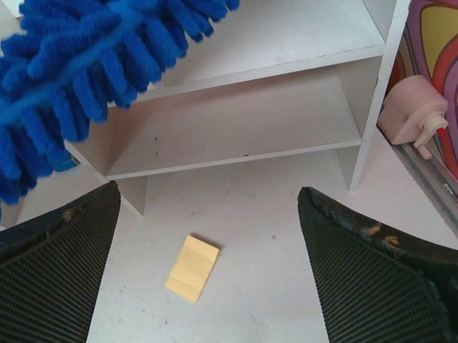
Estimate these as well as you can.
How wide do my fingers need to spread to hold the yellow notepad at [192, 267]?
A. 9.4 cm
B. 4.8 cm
B
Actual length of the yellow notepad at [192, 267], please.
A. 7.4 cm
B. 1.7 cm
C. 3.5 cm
A
